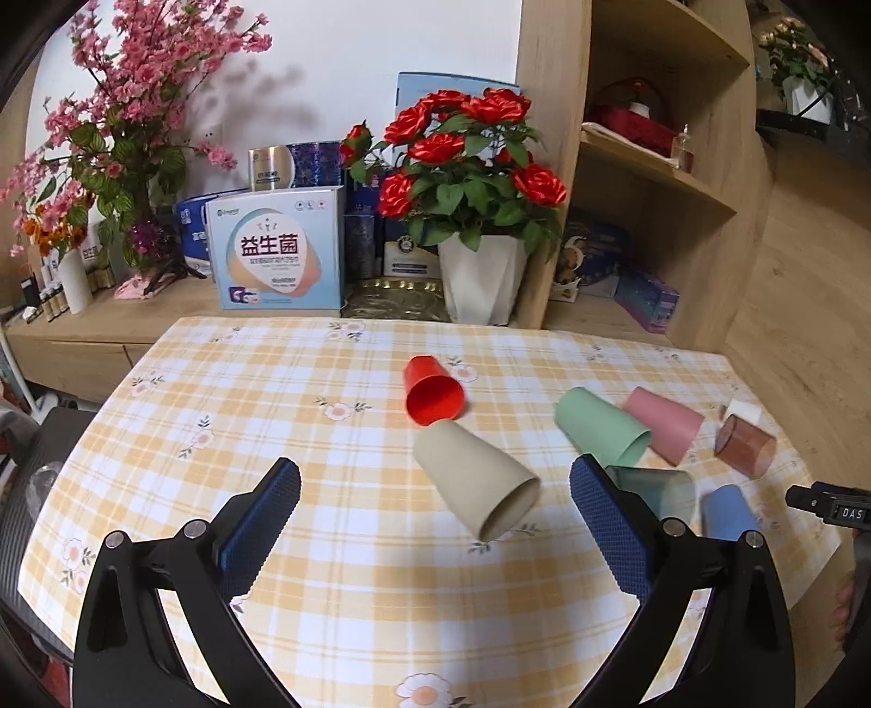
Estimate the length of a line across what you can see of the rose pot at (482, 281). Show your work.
Physical span ≈ 13.4 cm
Edges: (442, 279), (520, 280)
Apparent span = √((520 - 442)² + (280 - 279)²) = 78 px
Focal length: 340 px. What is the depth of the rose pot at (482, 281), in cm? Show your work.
Depth = focal length × physical span / apparent span = 340 × 13.4 / 78 = 58.4 cm
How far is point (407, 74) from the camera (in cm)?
51.9
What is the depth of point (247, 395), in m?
0.375
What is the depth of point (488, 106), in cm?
31.7
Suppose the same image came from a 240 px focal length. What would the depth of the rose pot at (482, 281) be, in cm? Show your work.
Depth = focal length × physical span / apparent span = 240 × 13.4 / 78 = 41.2 cm
